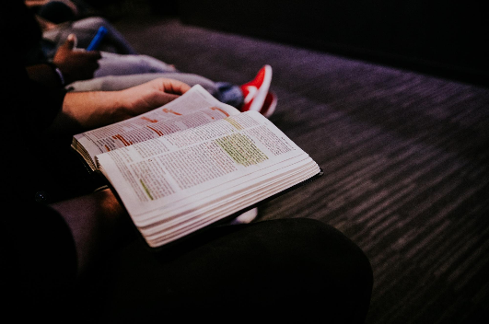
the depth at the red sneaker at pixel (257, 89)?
roughly 88.4 centimeters
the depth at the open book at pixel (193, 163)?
roughly 39.6 centimeters
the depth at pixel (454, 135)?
roughly 86.3 centimeters
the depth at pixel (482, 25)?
roughly 109.1 centimeters
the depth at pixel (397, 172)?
roughly 76.8 centimeters
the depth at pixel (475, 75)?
roughly 112.3 centimeters
